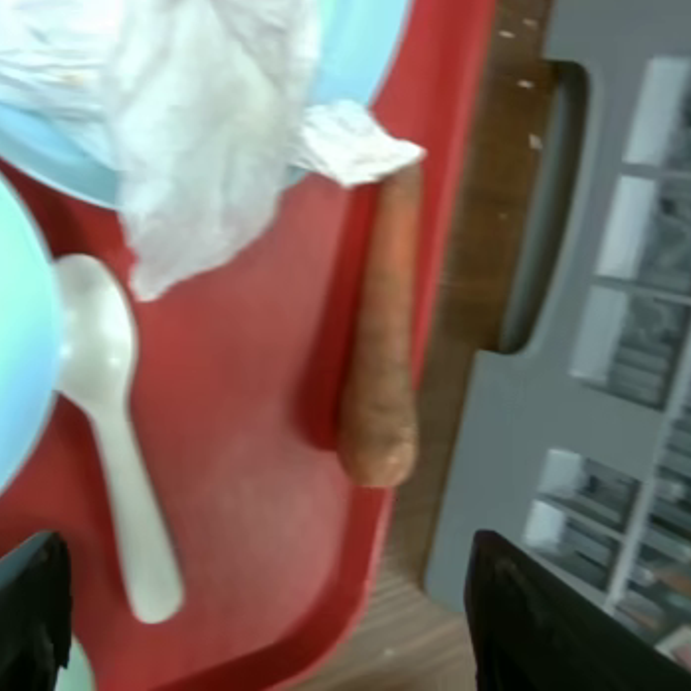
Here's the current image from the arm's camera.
- The gripper tips — how far from the red tray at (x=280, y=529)? Roughly is fine.
- approximately 21 cm
